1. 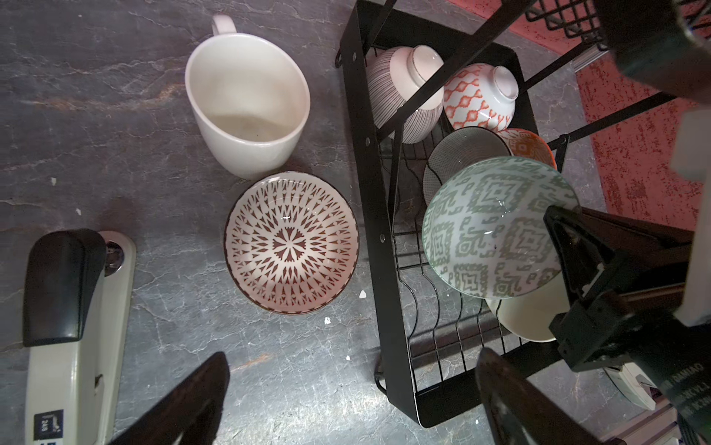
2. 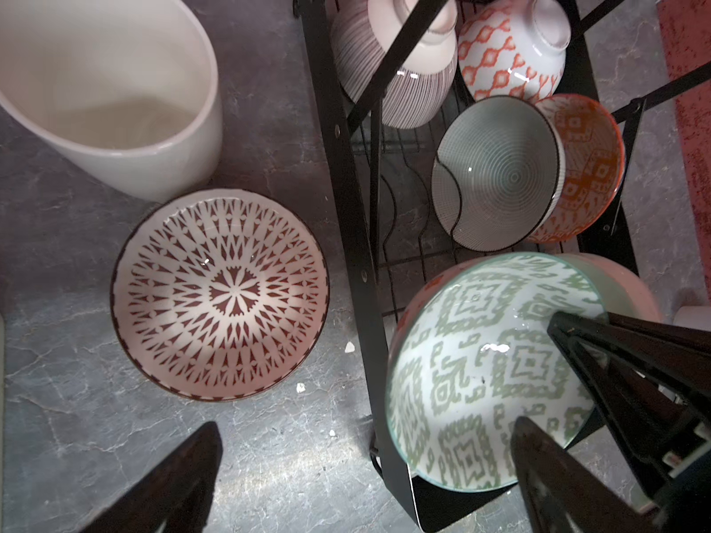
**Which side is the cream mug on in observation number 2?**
Left.

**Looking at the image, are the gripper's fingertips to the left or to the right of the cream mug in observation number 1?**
Right.

